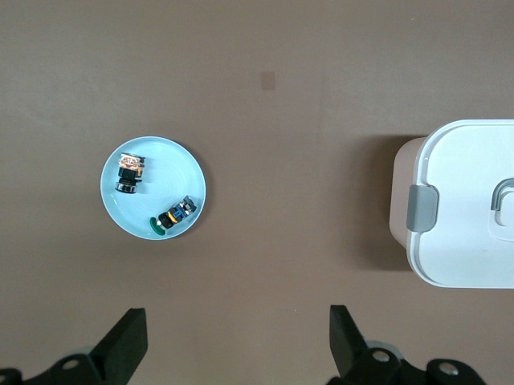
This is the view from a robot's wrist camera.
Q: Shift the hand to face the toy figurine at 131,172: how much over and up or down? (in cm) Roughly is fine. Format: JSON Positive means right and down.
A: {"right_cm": -21, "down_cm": -7}
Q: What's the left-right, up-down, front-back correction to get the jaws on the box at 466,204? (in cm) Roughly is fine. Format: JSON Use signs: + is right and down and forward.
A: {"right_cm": 29, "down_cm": -3, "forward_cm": 26}
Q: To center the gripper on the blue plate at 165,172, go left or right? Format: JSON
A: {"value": "left"}
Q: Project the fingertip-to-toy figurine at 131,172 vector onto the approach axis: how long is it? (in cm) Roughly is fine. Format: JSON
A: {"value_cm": 37}
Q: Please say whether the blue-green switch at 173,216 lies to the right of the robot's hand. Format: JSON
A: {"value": false}
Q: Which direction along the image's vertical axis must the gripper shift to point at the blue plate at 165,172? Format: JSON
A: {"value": "up"}
